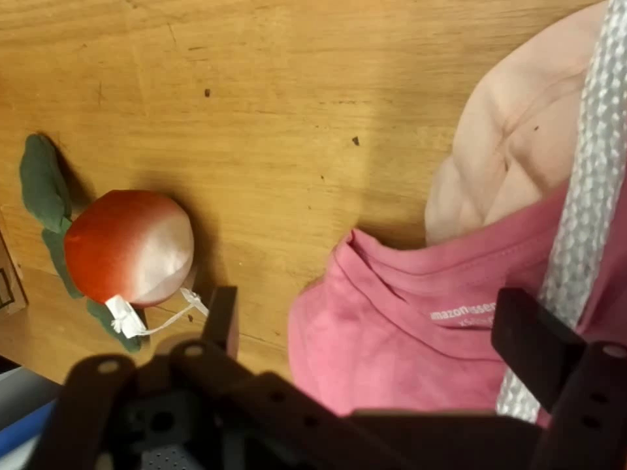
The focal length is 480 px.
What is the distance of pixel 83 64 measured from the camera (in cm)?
30.5

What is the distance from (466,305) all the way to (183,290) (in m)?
0.19

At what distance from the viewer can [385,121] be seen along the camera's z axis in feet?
0.75

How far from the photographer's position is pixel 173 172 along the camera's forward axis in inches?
11.99

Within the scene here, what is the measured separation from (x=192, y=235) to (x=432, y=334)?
0.546ft

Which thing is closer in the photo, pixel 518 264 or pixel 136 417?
pixel 136 417

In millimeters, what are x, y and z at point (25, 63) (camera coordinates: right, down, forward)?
(-208, -124, 332)

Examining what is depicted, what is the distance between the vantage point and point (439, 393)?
0.674ft

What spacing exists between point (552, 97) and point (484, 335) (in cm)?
8.9

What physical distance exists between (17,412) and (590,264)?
1323 millimetres

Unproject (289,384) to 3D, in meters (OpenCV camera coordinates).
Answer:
(-0.005, 0.030, 0.094)

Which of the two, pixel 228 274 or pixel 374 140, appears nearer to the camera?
pixel 374 140

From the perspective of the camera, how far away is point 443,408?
0.20 metres

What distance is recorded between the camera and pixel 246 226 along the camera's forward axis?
29.3 cm

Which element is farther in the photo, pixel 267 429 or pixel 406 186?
pixel 406 186

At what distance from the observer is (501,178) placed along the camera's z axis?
18.1 cm

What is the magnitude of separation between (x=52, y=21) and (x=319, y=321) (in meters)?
0.26

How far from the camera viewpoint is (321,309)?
0.25 metres

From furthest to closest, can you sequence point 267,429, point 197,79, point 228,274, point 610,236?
point 228,274 → point 197,79 → point 610,236 → point 267,429

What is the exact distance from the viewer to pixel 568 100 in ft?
0.56

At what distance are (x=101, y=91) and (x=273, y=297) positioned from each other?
0.580ft

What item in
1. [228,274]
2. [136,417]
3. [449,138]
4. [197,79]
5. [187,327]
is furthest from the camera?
[187,327]

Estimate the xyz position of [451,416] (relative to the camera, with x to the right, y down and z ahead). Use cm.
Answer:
(2.7, 3.6, 9.8)
